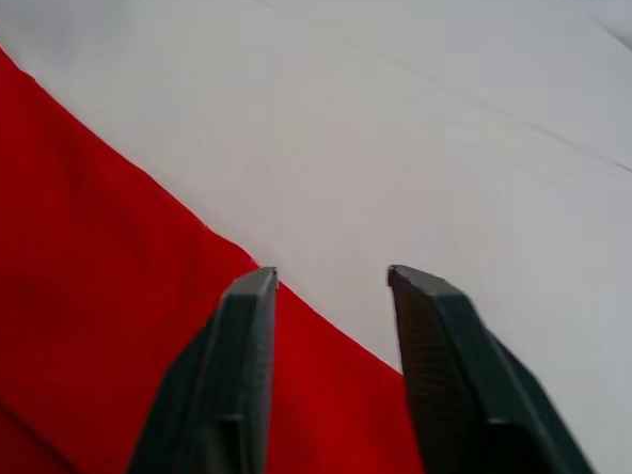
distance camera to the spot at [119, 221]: 18 centimetres
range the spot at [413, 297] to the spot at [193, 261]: 12 centimetres
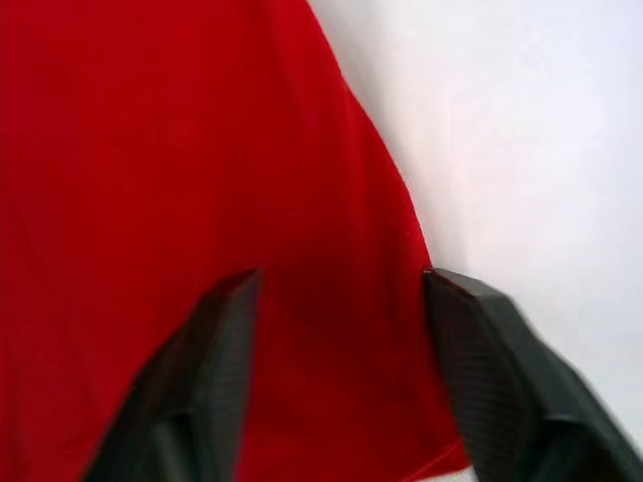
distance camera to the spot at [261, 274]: 10 centimetres
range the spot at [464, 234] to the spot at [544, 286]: 2 centimetres
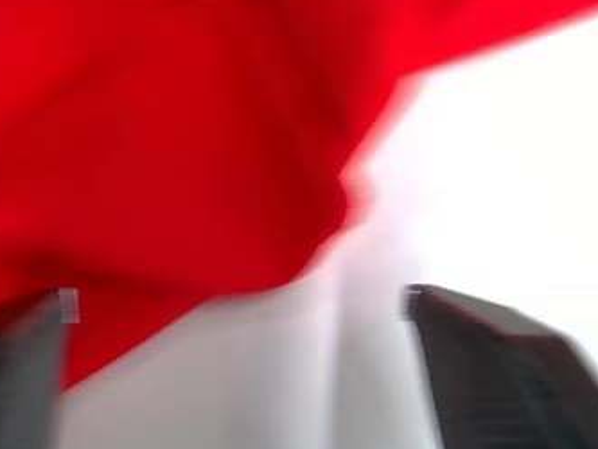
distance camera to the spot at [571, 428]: 7 centimetres
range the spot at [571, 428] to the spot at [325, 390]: 7 centimetres
